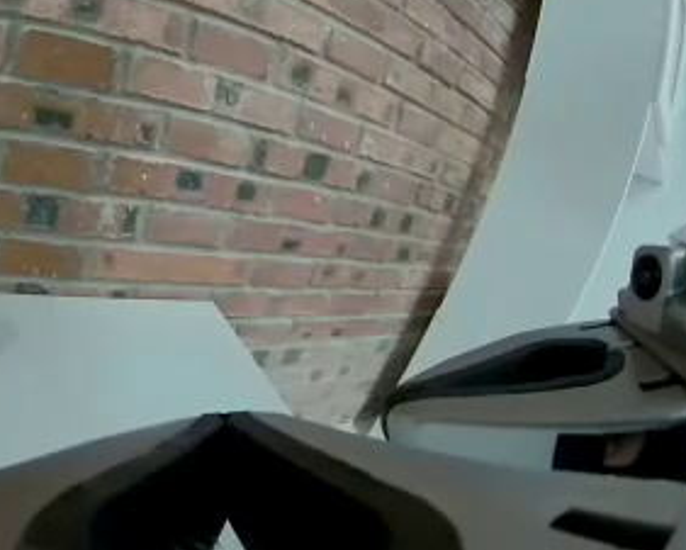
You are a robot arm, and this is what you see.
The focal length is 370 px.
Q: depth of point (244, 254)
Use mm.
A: ~530 millimeters
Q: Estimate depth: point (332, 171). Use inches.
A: ~22.3 inches
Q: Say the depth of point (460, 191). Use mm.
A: ~829 millimeters
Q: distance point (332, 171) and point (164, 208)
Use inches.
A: ~10.5 inches
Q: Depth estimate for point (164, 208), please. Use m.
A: ~0.415 meters
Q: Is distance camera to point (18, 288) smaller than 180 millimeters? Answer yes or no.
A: no
